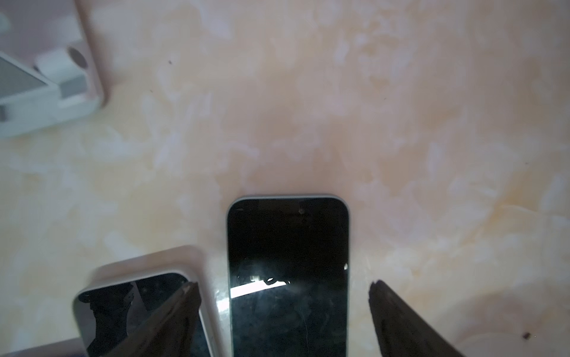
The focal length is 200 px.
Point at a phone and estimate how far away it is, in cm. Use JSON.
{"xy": [288, 234], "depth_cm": 12.1}
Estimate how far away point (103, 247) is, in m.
0.121
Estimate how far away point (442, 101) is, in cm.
12.2
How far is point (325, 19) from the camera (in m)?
0.116
